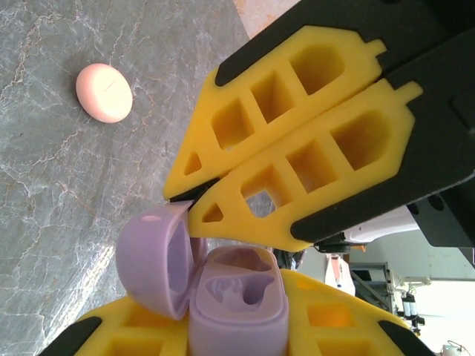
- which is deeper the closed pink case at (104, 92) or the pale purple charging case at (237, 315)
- The closed pink case
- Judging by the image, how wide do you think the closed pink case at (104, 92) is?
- 46 mm
